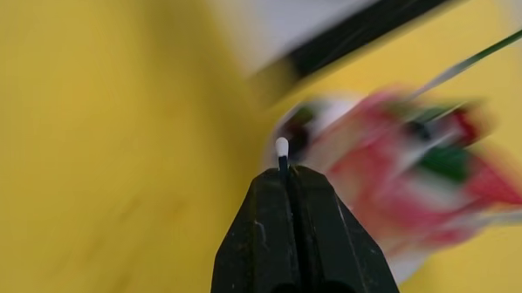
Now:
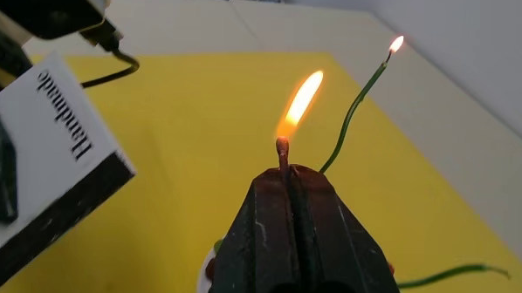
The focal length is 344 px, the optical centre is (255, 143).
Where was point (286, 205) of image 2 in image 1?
on the gripper
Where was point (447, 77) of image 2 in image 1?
out of view
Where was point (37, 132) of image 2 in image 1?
out of view
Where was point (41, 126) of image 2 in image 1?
out of view
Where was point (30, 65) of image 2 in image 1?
out of view
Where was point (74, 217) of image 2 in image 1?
moved
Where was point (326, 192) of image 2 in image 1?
on the gripper
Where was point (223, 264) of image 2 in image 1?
on the gripper
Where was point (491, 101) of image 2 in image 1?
out of view
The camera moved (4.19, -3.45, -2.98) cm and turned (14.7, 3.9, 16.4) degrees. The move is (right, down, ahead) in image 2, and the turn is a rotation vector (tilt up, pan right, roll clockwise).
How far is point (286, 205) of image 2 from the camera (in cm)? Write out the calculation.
In image 1: it moves with the camera, so can't triangulate
Estimated depth ~ 7.5 cm
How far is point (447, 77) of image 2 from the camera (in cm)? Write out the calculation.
In image 1: out of view, so can't triangulate
Estimated depth ~ 65.6 cm
